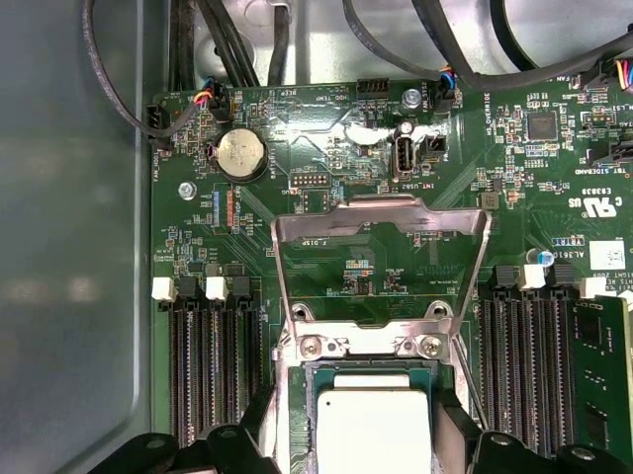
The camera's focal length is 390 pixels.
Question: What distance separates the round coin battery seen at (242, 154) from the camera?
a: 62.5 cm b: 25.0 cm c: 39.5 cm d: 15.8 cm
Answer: d

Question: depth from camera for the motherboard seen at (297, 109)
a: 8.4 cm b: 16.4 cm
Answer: b

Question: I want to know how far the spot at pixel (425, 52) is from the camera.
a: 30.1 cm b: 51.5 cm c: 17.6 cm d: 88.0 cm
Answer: c

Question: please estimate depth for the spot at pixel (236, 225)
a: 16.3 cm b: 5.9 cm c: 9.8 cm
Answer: a

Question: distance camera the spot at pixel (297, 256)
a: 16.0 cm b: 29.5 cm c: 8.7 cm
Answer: a

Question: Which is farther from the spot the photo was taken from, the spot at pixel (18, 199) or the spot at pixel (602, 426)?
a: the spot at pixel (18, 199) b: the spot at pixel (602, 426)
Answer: b

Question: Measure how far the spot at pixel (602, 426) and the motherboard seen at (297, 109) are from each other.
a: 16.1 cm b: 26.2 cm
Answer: a

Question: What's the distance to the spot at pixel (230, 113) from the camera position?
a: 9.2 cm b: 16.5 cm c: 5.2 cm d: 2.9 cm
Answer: b

